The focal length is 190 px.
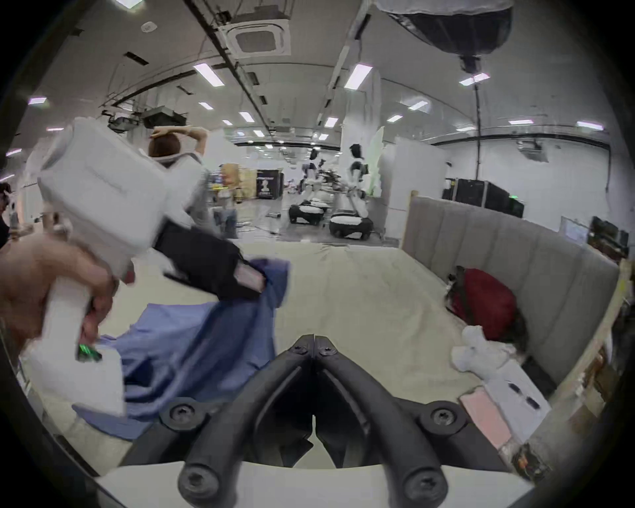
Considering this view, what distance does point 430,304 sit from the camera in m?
0.550

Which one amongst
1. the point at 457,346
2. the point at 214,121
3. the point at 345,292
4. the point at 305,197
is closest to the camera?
the point at 457,346

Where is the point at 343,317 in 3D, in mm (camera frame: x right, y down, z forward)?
(71, 171, 488)

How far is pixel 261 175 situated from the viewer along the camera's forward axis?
6.555m

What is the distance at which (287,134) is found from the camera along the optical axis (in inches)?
262.78

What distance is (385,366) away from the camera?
33.4 cm

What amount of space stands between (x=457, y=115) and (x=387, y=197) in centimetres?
655.0

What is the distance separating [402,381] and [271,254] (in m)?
0.746

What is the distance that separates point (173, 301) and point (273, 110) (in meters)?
8.184

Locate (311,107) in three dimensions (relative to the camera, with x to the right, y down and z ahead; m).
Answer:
(-0.241, -5.744, 5.906)

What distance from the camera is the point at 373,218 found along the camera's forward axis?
11.659 feet

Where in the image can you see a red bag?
[488,305]

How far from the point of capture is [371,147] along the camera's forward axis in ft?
11.329

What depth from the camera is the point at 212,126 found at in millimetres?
5628

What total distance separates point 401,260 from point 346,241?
1990 millimetres

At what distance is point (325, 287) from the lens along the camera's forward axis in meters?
0.634

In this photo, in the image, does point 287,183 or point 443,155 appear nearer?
point 443,155

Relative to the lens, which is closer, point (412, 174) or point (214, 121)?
point (412, 174)
